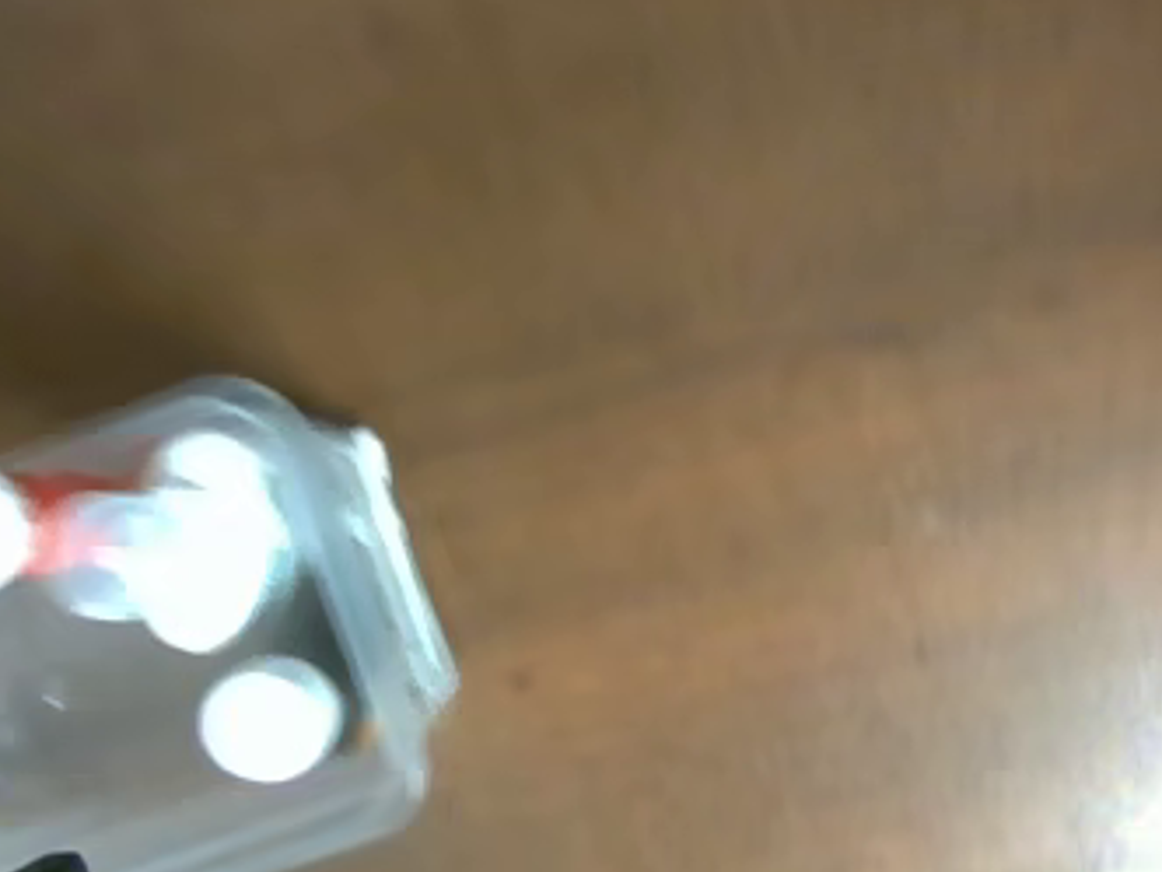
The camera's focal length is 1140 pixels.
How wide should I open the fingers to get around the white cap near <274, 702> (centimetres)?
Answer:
3.6
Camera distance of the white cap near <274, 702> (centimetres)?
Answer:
29.7
